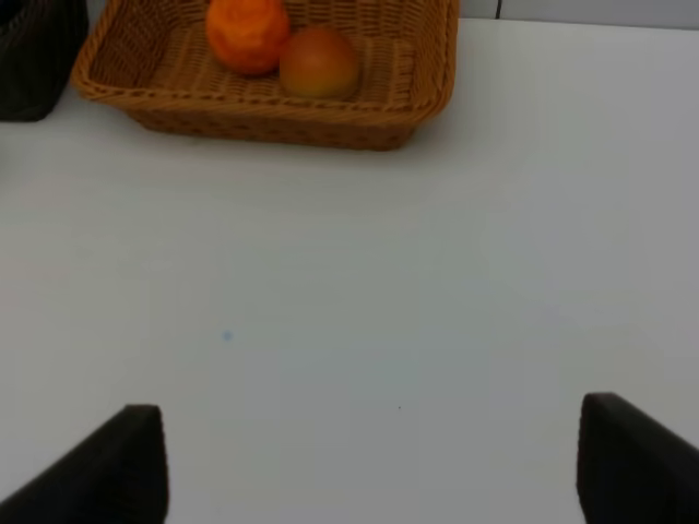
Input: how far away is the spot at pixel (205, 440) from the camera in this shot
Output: Roughly 41.8cm from the viewpoint.
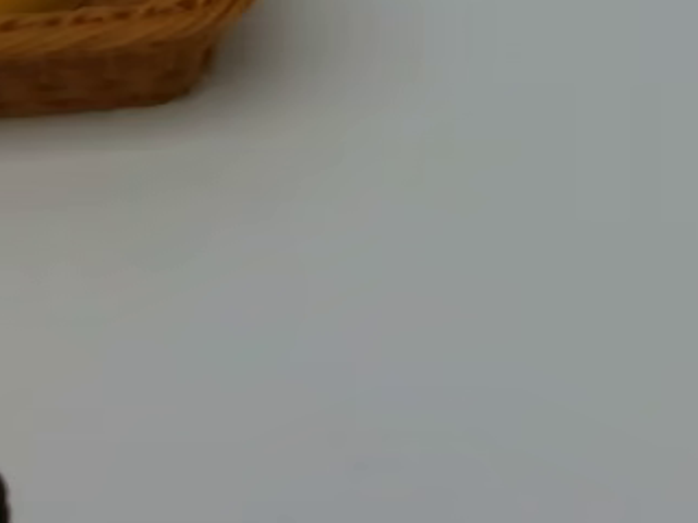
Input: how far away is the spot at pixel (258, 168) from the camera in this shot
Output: Roughly 52.8cm from the viewpoint.
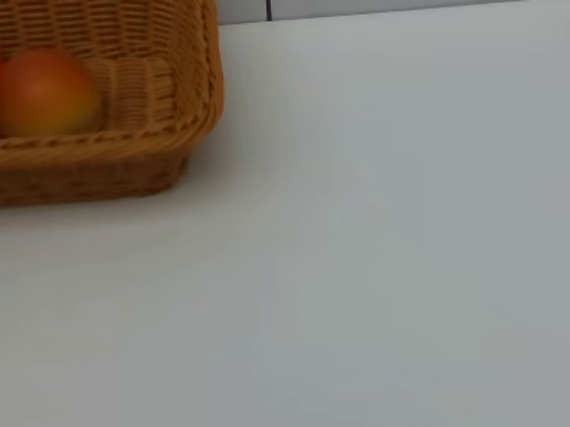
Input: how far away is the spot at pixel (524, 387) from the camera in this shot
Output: Roughly 44.2cm from the viewpoint.
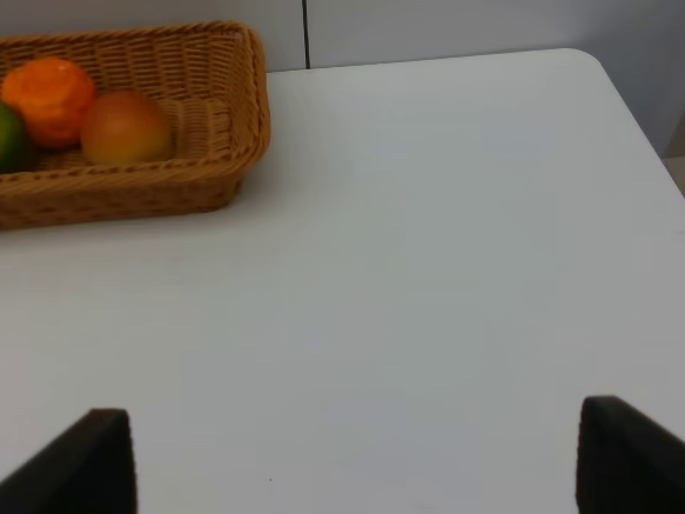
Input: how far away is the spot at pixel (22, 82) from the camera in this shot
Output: Roughly 54.5cm from the viewpoint.
